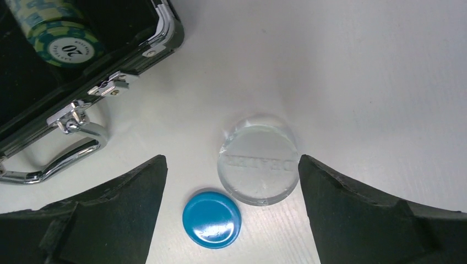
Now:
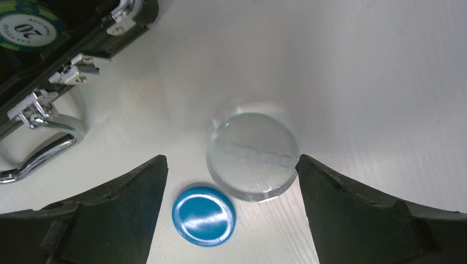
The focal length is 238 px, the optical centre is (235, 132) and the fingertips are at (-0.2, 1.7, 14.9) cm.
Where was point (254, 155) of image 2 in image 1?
[260, 163]
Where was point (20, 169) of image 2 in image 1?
[44, 171]
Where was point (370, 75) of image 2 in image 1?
[361, 96]
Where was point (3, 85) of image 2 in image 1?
[48, 95]
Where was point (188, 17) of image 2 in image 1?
[208, 43]
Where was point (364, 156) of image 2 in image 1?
[357, 167]
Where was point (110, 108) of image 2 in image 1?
[132, 118]
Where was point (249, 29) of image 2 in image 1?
[259, 55]
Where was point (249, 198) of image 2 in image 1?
[254, 203]
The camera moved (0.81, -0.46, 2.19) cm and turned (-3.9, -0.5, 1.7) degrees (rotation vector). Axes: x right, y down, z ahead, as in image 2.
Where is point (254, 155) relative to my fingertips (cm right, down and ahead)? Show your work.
Same point in image 1: (260, 163)
Lens distortion: small
With the camera's turn undone = (260, 163) rotated by (3.9, 0.5, -1.7) degrees = (263, 146)
Shift in x = 263 − 254 = 9 px, too small to triangulate
Depth ≈ 16.5 cm
Right of the camera = (x − centre x) × depth ÷ focal length = (254 − 235) × 16.5 ÷ 238 = 1.3 cm
Down from the camera = (y − centre y) × depth ÷ focal length = (155 − 132) × 16.5 ÷ 238 = 1.6 cm
From the fingertips = (right, down, depth) − fingertips = (1.3, 1.6, 16.5) − (-0.2, 1.7, 14.9) = (1.5, -0.1, 1.6) cm
Is that point where the fingertips would close? maybe
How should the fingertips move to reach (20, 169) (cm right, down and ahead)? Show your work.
Same point in image 1: (44, 171)
Lens distortion: small
With the camera's turn undone = (44, 171) rotated by (3.9, 0.5, -1.7) degrees = (50, 160)
Shift in x = 50 − 20 = 30 px
Pixels from centre = 50 − 235 = -185 px
Depth = (focal length × move right − pixels from centre × move ahead) ÷ shift = (238 × 0.81 − (-185) × 2.19) ÷ 30 = (192.78 − (-405.15)) ÷ 30 = 597.93 ÷ 30 = 19.9 cm
Right of the camera ≈ -18.2 cm
Down from the camera ≈ 3.1 cm
From the fingertips = (right, down, depth) − fingertips = (-18.2, 3.1, 19.9) − (-0.2, 1.7, 14.9) = (-18.0, 1.4, 5.0) cm
Is that point where the fingertips would close? no
